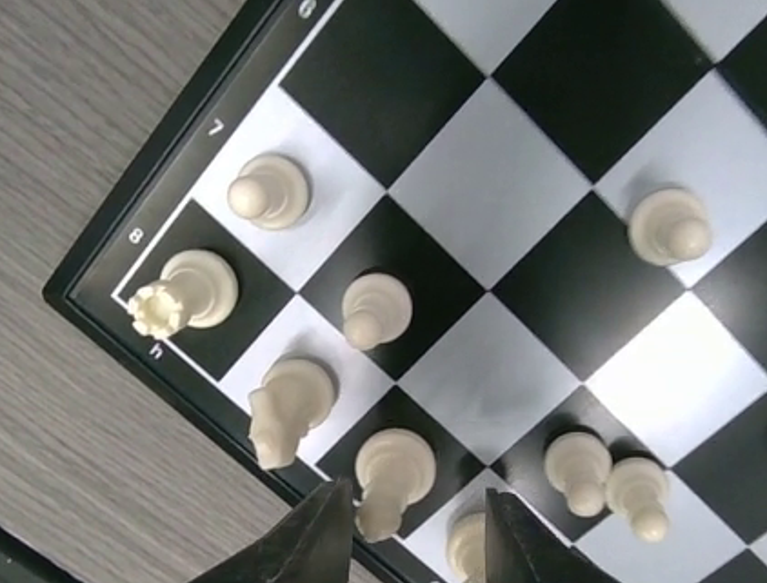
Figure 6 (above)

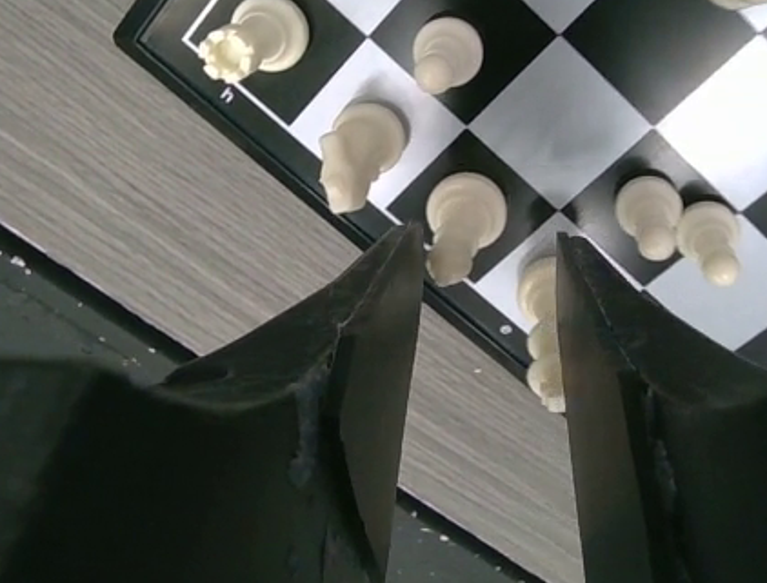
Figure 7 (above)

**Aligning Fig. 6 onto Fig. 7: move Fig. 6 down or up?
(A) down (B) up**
B

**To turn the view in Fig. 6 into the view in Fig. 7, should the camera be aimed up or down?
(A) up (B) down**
B

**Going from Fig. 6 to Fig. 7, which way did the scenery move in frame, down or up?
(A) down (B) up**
B

